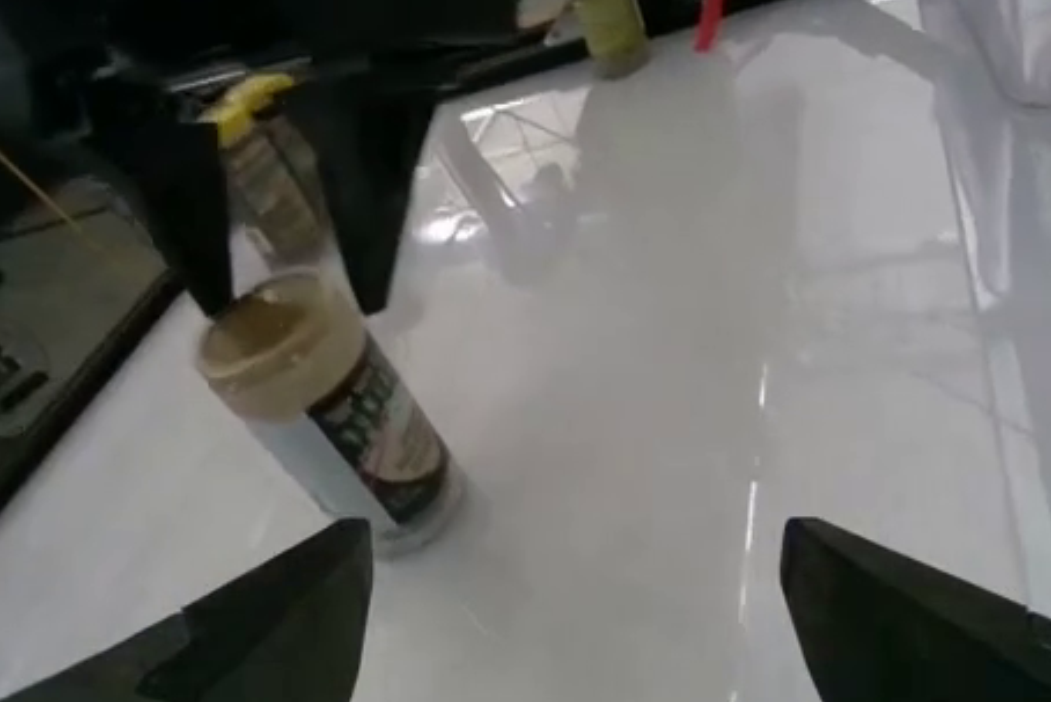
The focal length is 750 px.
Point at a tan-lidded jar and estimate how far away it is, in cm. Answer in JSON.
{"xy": [290, 362], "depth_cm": 25.2}
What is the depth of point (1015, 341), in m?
0.266
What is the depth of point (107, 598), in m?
0.365
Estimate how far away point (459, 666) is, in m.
0.262
